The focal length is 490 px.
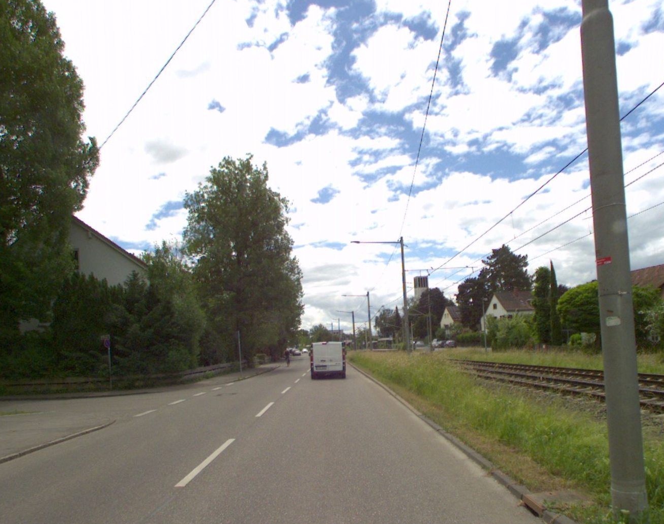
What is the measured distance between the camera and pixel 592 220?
3963mm

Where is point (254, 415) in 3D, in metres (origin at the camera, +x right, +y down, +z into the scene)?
(-1.85, 3.59, 11.26)

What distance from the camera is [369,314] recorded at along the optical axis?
6817 cm

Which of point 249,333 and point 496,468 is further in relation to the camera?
point 249,333

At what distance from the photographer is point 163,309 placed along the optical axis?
27475 mm

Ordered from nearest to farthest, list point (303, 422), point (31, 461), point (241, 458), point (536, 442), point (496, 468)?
point (496, 468)
point (536, 442)
point (241, 458)
point (31, 461)
point (303, 422)

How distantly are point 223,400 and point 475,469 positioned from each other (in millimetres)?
11601

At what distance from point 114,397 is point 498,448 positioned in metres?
19.2

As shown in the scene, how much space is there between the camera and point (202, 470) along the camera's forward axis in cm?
591

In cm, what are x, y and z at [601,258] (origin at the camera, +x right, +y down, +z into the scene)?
(211, -1, 396)

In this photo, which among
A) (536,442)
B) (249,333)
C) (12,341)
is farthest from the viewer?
(249,333)

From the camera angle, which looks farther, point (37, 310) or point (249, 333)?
point (249, 333)

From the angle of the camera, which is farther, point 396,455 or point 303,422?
point 303,422

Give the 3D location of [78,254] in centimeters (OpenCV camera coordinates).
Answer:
(-1766, -37, 3470)

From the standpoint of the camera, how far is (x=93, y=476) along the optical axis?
5.95 metres

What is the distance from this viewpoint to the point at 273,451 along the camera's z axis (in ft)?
22.7

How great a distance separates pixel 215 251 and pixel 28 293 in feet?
49.3

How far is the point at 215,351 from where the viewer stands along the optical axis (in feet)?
121

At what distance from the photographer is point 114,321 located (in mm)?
26501

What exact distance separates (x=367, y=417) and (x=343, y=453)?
12.4 feet

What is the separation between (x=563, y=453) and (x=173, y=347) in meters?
24.0

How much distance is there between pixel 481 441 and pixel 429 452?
941 mm

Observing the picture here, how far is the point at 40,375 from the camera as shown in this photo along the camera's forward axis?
25.0 metres
